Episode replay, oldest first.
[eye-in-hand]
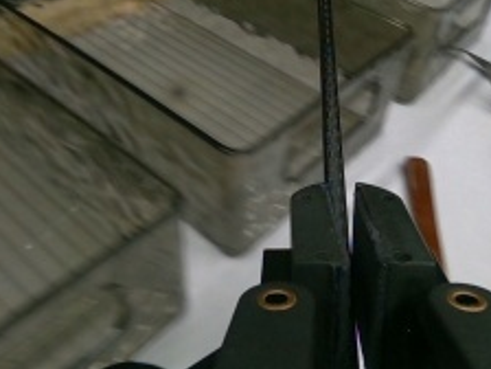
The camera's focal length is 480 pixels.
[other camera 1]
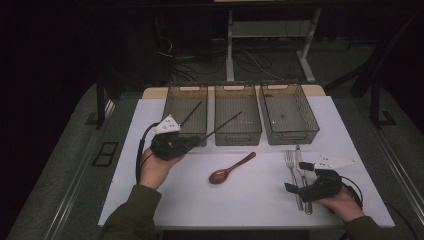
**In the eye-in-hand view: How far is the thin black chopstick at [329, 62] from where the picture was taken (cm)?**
13.5 centimeters

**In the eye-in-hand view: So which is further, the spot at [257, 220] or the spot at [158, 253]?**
the spot at [257, 220]

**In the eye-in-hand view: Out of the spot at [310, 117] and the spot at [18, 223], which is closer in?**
the spot at [310, 117]

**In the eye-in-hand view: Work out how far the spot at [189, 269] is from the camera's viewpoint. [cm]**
24.9 centimeters

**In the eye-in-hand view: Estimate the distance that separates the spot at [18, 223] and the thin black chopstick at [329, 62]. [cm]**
20.1 centimeters

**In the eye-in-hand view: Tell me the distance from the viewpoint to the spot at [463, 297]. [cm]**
6.9 centimeters

